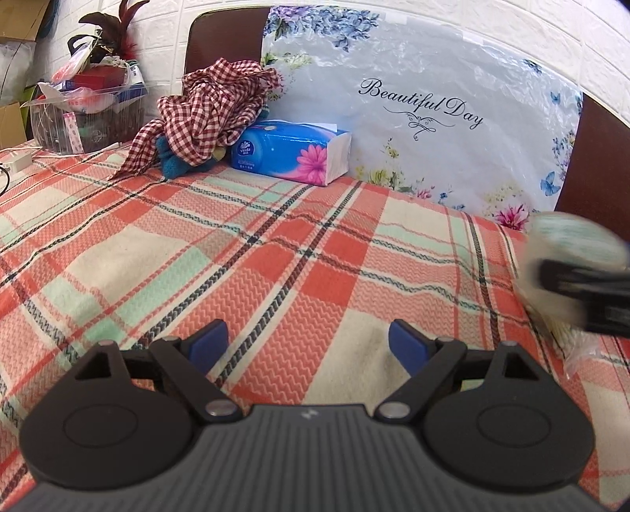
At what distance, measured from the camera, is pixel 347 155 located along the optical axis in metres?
0.39

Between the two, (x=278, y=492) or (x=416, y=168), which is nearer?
(x=278, y=492)

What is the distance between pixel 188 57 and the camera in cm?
40.2

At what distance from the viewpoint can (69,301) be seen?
0.14 meters

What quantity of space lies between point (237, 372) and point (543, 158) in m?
0.43

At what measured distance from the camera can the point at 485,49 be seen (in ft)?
0.84

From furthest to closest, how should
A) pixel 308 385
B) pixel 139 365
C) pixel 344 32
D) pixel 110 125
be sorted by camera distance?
pixel 110 125 → pixel 344 32 → pixel 308 385 → pixel 139 365

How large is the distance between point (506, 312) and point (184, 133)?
343mm

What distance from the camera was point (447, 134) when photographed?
33.1cm

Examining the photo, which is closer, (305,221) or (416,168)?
(305,221)

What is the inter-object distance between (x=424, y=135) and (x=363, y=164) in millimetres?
96

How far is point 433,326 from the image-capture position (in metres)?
0.17

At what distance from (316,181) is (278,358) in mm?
236

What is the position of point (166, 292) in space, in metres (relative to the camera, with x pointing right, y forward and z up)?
(-0.086, 0.164, -0.024)

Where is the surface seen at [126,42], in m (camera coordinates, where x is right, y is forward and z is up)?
(-0.384, 0.412, 0.449)

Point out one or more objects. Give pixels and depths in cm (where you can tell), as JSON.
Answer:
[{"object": "floral headboard cover", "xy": [433, 117], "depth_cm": 32.8}, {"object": "checked red cloth", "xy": [205, 114], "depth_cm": 27.6}, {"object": "clear bin", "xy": [82, 122]}, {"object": "blue tissue pack", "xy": [291, 151], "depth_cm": 32.4}]

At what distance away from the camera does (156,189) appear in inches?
10.92

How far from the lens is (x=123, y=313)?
14.3cm
